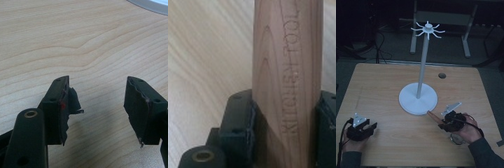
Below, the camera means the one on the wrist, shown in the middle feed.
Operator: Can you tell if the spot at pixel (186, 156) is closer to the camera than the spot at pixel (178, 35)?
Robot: Yes
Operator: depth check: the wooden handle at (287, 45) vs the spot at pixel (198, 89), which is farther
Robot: The spot at pixel (198, 89)
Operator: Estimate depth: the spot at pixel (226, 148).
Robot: Approximately 3.0 inches
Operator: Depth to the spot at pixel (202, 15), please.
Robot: Approximately 7.2 inches
